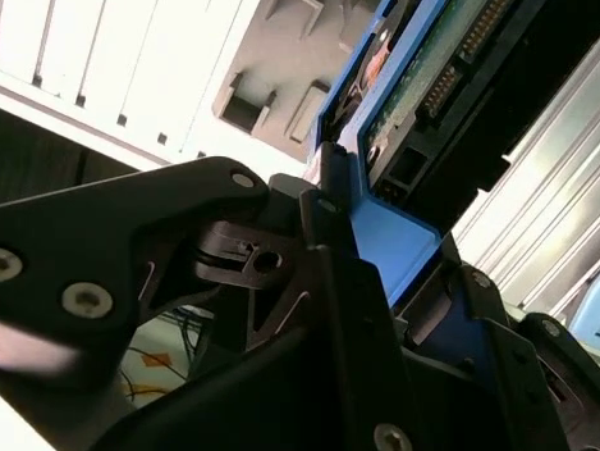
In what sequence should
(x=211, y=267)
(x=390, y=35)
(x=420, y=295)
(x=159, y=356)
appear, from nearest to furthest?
(x=211, y=267)
(x=420, y=295)
(x=390, y=35)
(x=159, y=356)

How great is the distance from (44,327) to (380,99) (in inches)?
4.70

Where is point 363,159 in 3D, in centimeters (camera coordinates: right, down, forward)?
(1.9, -1.9, 14.9)

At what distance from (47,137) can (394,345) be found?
1.505m

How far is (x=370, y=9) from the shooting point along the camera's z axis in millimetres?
417

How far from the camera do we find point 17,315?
0.066 meters

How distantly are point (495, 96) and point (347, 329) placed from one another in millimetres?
72

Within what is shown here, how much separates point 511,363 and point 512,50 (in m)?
0.070

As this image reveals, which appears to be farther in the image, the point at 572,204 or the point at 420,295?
the point at 572,204

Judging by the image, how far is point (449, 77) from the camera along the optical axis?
12.1 centimetres

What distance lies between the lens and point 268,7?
0.394 m

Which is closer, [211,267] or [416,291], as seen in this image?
[211,267]

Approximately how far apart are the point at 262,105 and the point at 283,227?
1.219 ft

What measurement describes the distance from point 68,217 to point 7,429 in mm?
32

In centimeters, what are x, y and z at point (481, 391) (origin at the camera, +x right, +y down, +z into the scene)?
(3.3, 3.0, 9.0)

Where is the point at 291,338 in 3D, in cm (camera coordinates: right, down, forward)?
(-0.1, 1.9, 8.4)

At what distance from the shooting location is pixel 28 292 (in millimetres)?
69

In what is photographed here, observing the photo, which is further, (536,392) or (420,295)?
(420,295)

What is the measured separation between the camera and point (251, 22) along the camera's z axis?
1.421 feet

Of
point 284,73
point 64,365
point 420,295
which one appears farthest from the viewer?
point 284,73

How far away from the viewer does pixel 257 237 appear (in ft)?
0.355

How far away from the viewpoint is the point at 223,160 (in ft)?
0.373

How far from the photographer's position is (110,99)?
486 millimetres
